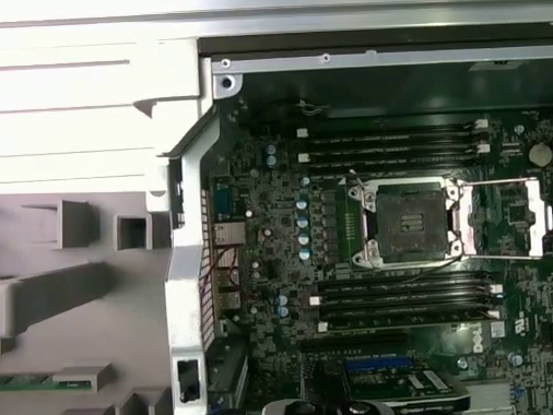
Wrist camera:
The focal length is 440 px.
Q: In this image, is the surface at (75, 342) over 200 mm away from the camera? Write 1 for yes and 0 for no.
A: 1
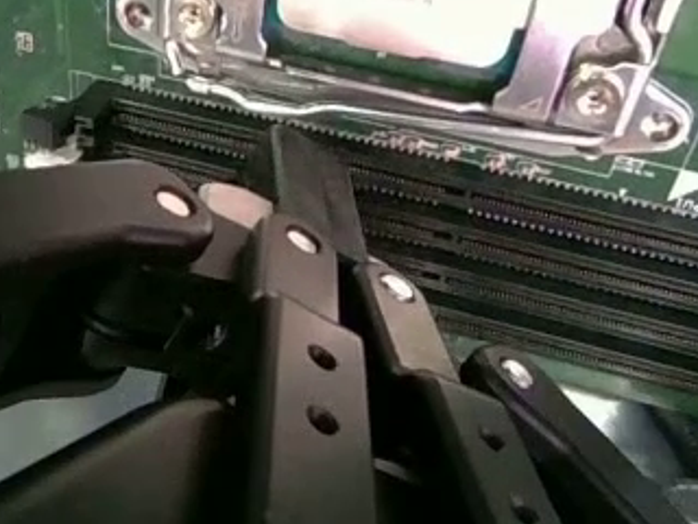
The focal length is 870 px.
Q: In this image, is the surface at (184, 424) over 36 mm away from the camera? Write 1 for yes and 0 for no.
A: 1
